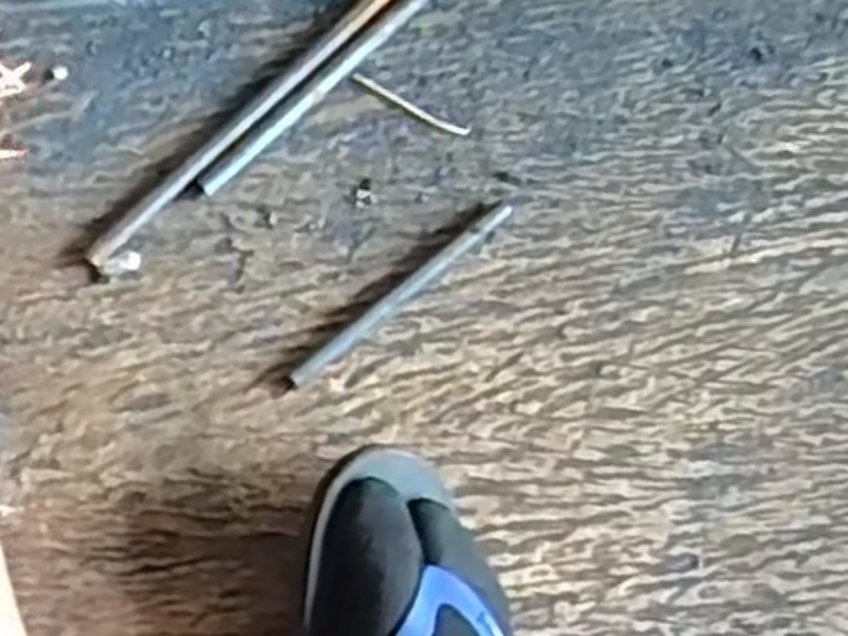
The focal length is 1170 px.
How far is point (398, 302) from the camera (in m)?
0.627
